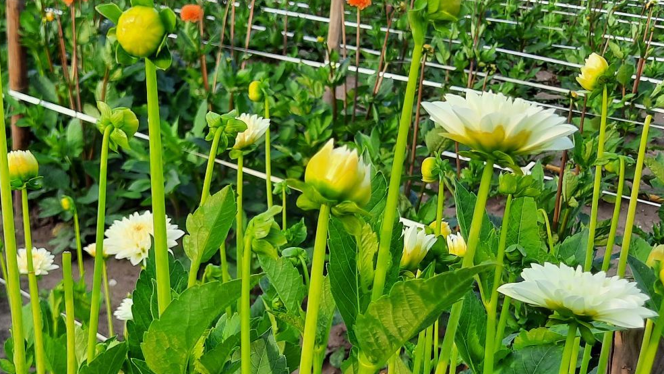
Operator: What's the real length of the cream colored dahlia at (582, 296), longest dimension in metres?
Robot: Approx. 0.102 meters.
Operator: Could you figure out which of the wooden stake at (16, 62) and the tall flower stem at (11, 237) is farther away?
Robot: The wooden stake.
Operator: I'd like the distance from the camera to the cream colored dahlia at (582, 296). (Unit: metres)
Robot: Approx. 0.641 meters.
